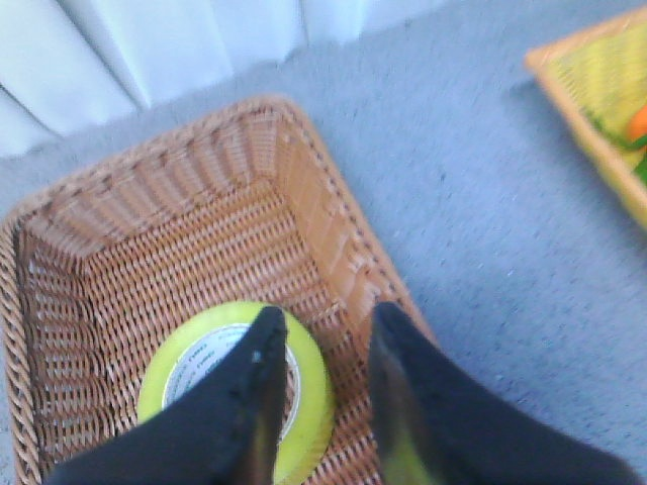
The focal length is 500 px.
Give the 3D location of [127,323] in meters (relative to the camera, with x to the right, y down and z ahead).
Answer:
(-0.144, 0.075, 0.369)

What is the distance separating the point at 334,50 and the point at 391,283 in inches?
11.69

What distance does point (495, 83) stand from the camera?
455 mm

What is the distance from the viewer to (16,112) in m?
0.44

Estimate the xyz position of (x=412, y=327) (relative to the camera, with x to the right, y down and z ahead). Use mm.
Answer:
(18, 21, 100)

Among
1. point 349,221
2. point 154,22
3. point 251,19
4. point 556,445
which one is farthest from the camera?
point 251,19

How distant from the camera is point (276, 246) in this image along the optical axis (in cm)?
38.2

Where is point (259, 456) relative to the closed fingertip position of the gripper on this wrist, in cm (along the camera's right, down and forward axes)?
(-0.9, 0.2, -4.2)

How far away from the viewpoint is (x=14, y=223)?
0.36 meters

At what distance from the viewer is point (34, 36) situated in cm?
39.3

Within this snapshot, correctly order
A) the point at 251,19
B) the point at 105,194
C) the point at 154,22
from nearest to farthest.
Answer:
the point at 105,194, the point at 154,22, the point at 251,19

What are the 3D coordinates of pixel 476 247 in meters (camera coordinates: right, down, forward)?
(0.116, 0.019, 0.378)

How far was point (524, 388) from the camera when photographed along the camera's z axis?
0.32m

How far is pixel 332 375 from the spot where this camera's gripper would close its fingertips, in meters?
0.22

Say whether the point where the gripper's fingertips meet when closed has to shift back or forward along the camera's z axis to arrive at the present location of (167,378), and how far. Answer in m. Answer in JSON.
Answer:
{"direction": "forward", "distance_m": 0.176}

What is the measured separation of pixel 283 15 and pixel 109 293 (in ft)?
0.95

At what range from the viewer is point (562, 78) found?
1.243 feet

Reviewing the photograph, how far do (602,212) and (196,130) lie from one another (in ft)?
1.02

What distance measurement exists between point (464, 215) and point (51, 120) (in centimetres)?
38.1

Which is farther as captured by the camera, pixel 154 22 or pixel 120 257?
pixel 154 22

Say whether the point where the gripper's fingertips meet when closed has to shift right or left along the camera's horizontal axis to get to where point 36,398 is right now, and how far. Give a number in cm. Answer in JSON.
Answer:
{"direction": "left", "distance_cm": 17.1}

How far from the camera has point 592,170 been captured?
0.40m

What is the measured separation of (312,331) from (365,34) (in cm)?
31.9

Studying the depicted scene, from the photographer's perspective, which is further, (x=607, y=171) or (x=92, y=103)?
(x=92, y=103)

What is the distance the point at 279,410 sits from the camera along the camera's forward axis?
0.12 meters

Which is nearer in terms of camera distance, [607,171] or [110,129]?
[607,171]

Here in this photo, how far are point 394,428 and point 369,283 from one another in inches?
8.86
